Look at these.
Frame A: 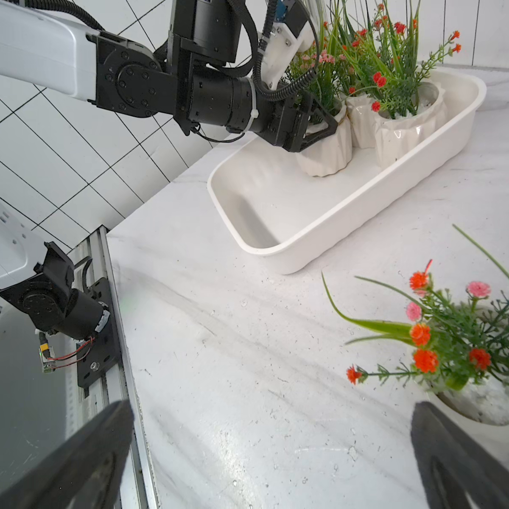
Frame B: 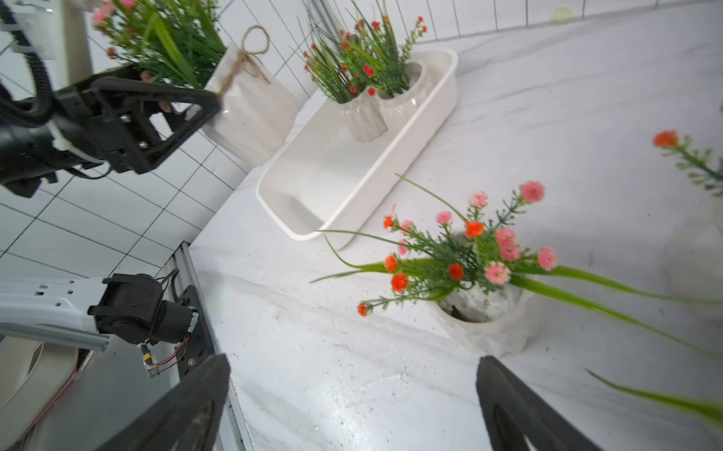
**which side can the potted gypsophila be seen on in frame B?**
Right.

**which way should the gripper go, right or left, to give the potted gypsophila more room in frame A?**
Left.

